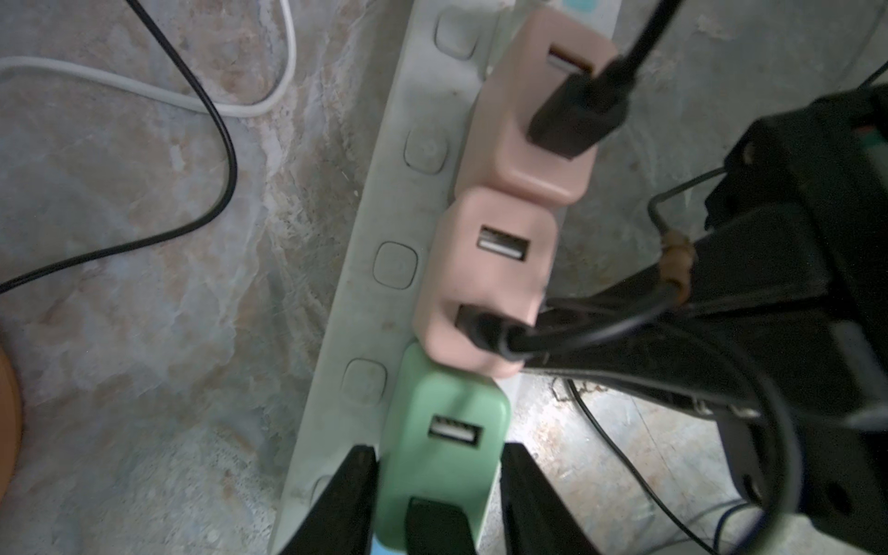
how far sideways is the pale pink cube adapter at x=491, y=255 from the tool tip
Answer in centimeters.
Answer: 1.2 cm to the right
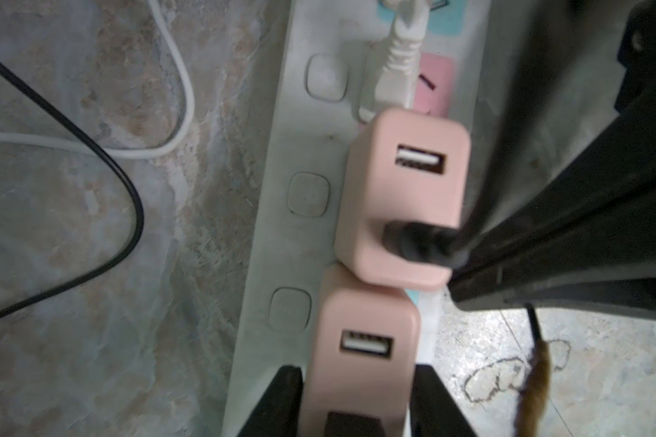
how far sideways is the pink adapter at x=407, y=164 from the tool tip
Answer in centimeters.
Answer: 1.2 cm to the right
